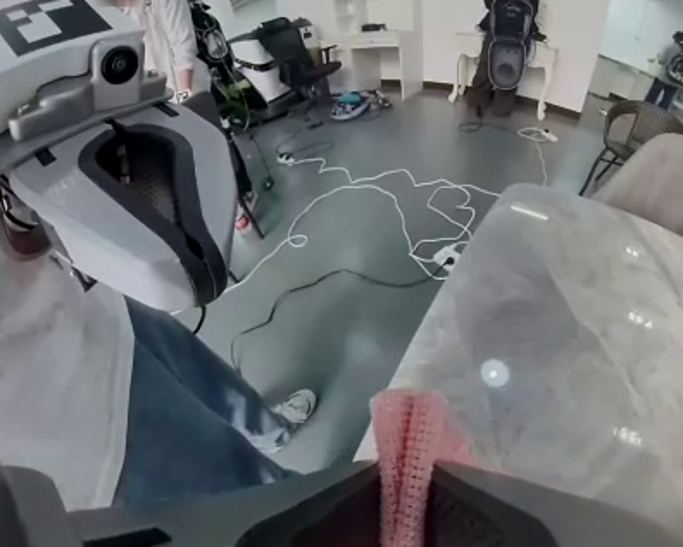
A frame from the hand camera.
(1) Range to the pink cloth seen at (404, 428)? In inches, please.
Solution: roughly 3.1 in
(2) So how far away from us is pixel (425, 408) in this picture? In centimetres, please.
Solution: roughly 8.2 cm
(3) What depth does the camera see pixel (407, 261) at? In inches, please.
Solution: roughly 46.6 in
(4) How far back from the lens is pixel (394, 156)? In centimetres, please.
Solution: roughly 187.9 cm
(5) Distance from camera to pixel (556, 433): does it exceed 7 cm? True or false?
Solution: true
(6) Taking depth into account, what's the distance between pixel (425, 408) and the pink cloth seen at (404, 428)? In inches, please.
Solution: roughly 0.4 in
